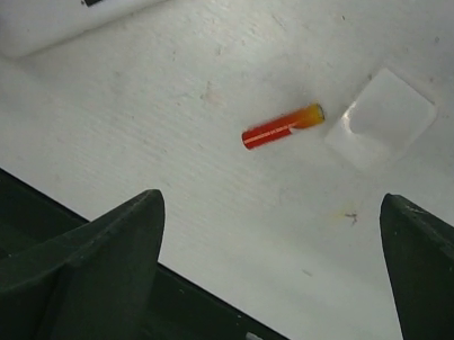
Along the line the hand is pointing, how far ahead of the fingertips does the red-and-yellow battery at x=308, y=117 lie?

approx. 6.7 cm

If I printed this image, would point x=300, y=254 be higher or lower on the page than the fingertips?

lower

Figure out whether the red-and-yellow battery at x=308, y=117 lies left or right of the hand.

right

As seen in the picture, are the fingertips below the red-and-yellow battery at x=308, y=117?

yes

